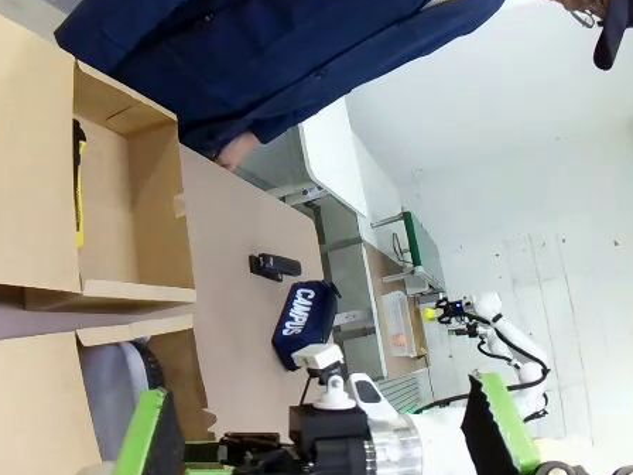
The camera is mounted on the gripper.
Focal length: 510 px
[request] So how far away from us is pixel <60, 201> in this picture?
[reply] 0.41 metres
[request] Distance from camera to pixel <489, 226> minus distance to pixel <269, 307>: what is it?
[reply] 2.56 metres
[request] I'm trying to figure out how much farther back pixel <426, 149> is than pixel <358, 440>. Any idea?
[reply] 3.15 metres
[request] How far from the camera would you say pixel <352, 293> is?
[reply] 3.10 metres
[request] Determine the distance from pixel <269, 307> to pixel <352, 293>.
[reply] 2.19 metres
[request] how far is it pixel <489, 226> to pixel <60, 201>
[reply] 3.41 metres
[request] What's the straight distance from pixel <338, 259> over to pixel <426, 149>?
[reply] 1.08 metres
